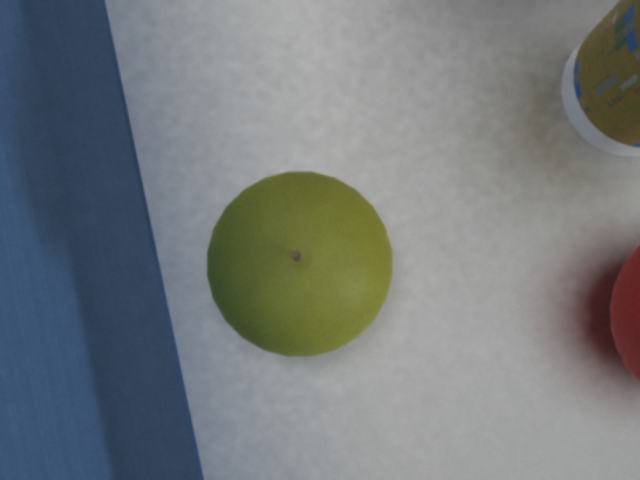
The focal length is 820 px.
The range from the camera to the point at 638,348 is 25.7 cm.
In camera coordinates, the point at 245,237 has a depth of 25.1 cm.
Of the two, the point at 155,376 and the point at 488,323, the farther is the point at 155,376.
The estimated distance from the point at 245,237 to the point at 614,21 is 13.3 cm.
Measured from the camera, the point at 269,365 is 30.0 cm away.
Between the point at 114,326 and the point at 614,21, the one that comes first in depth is the point at 614,21.
